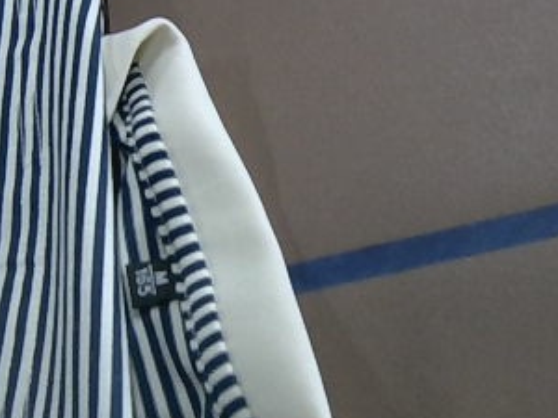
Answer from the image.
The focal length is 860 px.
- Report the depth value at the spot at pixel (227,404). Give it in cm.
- 22.6 centimeters.
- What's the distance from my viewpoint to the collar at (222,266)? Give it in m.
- 0.249 meters.
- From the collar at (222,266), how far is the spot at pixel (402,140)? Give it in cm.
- 6.7 centimeters.
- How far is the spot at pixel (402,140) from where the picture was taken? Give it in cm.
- 26.0 centimeters.
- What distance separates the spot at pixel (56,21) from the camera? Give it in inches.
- 11.8 inches.
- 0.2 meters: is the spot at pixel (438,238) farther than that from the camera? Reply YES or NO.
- YES.
